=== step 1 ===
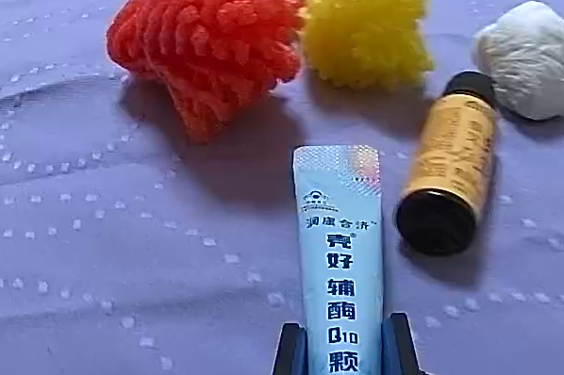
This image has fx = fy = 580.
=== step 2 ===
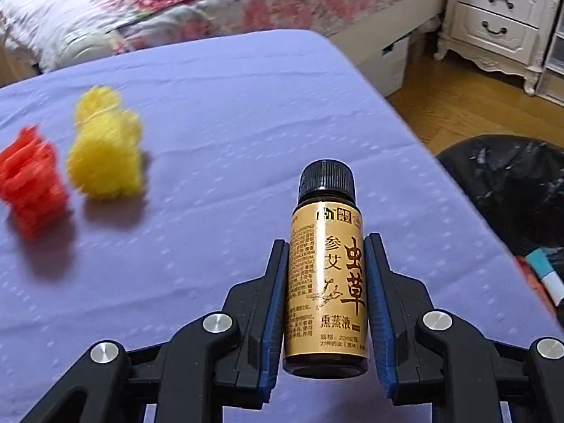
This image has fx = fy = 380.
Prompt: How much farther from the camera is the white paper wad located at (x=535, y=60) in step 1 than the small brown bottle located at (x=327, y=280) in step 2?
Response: 3.9 inches

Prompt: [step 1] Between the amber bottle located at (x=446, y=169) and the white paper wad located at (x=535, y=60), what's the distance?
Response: 2.8 inches

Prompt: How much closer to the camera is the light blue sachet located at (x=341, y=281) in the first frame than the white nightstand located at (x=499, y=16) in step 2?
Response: 54.1 inches

